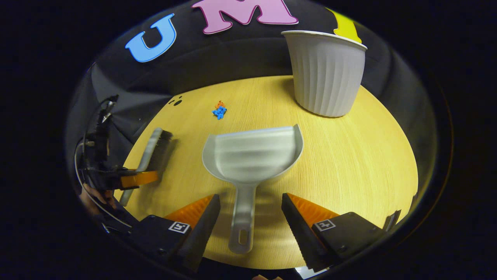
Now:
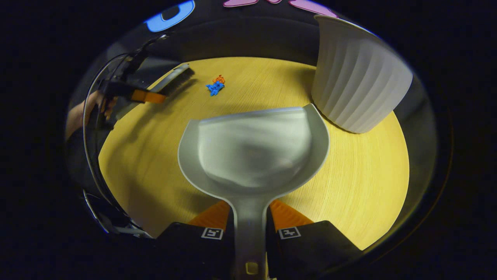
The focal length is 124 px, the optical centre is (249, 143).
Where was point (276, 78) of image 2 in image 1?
[265, 93]
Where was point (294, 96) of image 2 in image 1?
[284, 105]
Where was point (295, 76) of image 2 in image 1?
[279, 88]
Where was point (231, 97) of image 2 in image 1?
[236, 117]
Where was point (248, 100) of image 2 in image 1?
[251, 115]
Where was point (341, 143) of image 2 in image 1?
[330, 127]
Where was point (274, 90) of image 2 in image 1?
[267, 104]
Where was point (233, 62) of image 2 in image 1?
[224, 88]
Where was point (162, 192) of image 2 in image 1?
hidden
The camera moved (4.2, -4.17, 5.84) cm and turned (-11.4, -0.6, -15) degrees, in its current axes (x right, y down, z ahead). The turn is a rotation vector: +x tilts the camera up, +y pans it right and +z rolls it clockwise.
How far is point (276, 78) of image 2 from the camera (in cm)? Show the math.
In image 1: (265, 93)
Lens distortion: too large to triangulate
Depth by eye ≈ 30.4 cm
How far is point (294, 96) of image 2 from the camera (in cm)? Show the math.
In image 1: (284, 105)
Lens distortion: too large to triangulate
Depth by eye ≈ 25.9 cm
